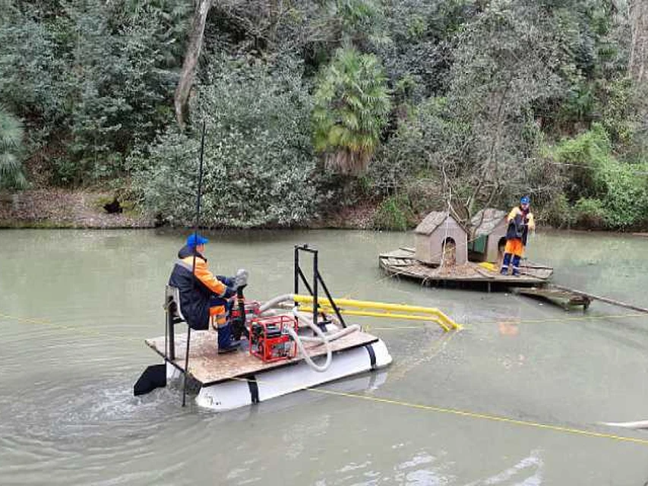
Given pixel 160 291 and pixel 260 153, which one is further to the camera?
pixel 260 153

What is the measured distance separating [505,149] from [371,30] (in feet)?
25.4

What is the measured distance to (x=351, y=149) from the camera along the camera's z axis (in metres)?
18.1

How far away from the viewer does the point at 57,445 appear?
5526mm

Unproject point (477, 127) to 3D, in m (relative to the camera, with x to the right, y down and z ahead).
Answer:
(4.00, -3.01, 16.66)

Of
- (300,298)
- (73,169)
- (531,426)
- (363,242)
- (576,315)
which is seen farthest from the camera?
(73,169)

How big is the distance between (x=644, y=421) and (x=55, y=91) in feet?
64.1

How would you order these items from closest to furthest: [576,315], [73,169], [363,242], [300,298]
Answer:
[300,298]
[576,315]
[363,242]
[73,169]

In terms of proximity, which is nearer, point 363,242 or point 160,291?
point 160,291

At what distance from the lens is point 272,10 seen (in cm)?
2238

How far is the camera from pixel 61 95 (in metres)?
20.6

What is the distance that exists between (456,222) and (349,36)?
1182 cm

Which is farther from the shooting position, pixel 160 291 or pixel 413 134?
pixel 413 134

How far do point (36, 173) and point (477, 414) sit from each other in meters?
18.2

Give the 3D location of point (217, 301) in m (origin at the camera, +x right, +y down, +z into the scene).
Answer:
(-1.07, 0.58, 6.46)

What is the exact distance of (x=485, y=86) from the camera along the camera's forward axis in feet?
48.9

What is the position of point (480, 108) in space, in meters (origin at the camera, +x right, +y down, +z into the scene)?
(3.89, -3.33, 15.89)

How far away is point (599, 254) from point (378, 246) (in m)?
5.59

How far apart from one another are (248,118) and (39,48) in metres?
7.26

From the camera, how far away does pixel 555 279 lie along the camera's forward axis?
13121mm

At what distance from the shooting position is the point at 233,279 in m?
6.62

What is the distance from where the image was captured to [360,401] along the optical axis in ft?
22.1

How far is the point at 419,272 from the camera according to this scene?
12129mm
